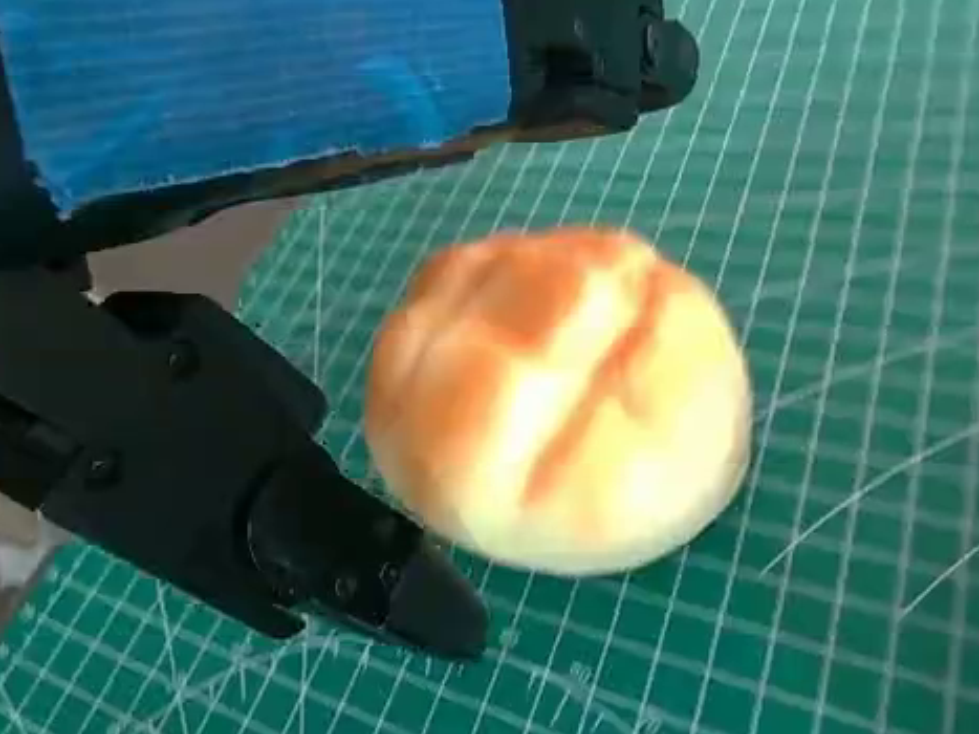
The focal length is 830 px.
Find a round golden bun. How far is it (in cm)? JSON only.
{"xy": [558, 399], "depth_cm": 14.6}
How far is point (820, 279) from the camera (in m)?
0.198
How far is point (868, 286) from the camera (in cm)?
19.3
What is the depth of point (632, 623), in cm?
16.1
